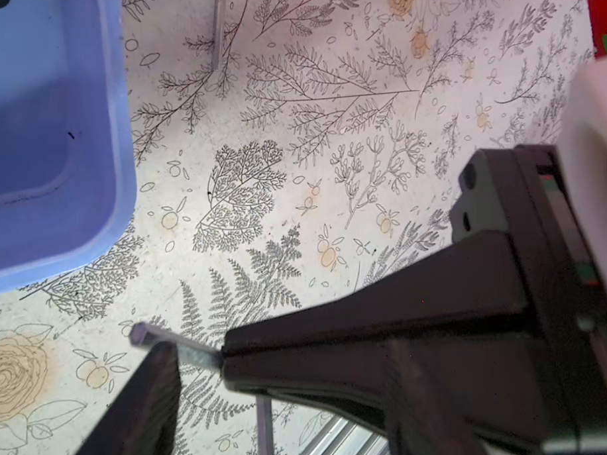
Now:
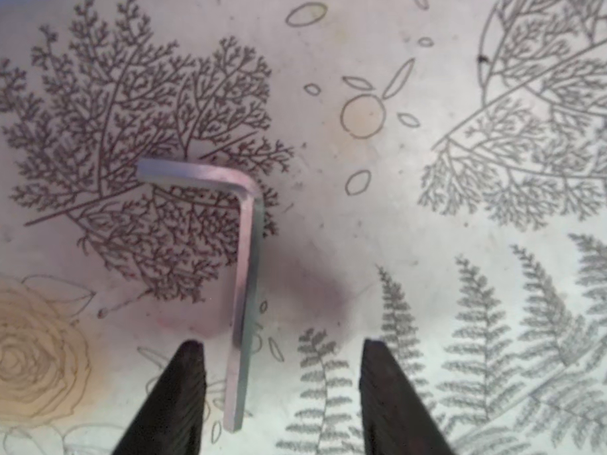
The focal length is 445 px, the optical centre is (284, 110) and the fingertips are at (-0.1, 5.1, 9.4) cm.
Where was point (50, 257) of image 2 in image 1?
[31, 311]
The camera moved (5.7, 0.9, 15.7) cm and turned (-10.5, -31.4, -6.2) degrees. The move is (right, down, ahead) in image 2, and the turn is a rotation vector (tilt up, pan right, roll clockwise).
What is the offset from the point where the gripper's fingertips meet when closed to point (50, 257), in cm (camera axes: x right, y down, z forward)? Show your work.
Same point in image 1: (31, 311)
Lens distortion: small
Without the rotation = (31, 311) rotated by (10.5, 31.4, 6.2) degrees = (291, 187)
Parallax in x = 291 - 50 = 241 px
Pixels from centre = 291 - 284 = 7 px
Depth = (focal length · move right - pixels from centre · move ahead) / parallax = (445 · 5.7 - 7 · 15.7) / 241 = (2536.5 - 109.9) / 241 = 2426.6 / 241 = 10.1 cm
Right of the camera ≈ -5.3 cm
Down from the camera ≈ 3.1 cm
From the fingertips = (right, down, depth) - fingertips = (-5.3, 3.1, 10.1) - (-0.1, 5.1, 9.4) = (-5.2, -2.0, 0.7) cm
Would closing now pinch that exact spot? no
